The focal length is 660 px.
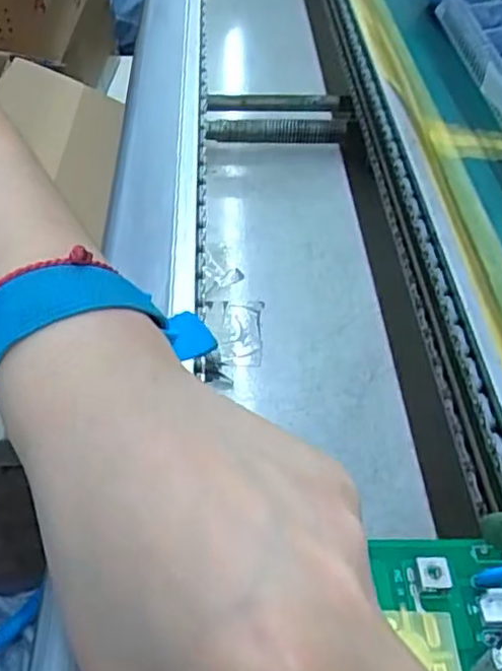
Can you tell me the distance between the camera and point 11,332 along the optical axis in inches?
6.78

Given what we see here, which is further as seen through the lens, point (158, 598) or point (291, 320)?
point (291, 320)

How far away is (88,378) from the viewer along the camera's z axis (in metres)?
0.168

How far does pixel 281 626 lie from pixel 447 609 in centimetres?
11.8

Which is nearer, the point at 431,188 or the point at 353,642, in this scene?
the point at 353,642

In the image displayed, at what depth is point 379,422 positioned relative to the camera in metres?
0.407

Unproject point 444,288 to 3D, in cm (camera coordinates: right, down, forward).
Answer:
(9.6, -2.4, 33.7)

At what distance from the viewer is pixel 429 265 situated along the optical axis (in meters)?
0.351

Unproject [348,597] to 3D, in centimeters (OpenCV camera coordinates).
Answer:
(2.0, 5.5, 14.9)

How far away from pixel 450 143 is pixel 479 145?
0.061 ft

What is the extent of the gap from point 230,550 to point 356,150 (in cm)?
46.2

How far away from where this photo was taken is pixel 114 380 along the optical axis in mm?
171

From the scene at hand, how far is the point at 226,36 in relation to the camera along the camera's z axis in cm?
107.9

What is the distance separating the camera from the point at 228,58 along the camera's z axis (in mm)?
1108

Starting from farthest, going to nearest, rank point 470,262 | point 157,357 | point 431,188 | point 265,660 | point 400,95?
point 400,95 > point 431,188 > point 470,262 > point 157,357 > point 265,660

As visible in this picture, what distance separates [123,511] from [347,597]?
5.2 cm

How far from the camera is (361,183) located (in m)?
0.544

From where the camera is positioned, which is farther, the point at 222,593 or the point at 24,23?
the point at 24,23

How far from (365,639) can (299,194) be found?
1.469 feet

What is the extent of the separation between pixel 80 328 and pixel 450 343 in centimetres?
20.4

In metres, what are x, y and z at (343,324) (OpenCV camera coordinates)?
(0.062, -0.008, 0.455)

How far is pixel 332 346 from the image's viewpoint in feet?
1.447

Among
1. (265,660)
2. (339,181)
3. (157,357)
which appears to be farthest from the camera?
(339,181)
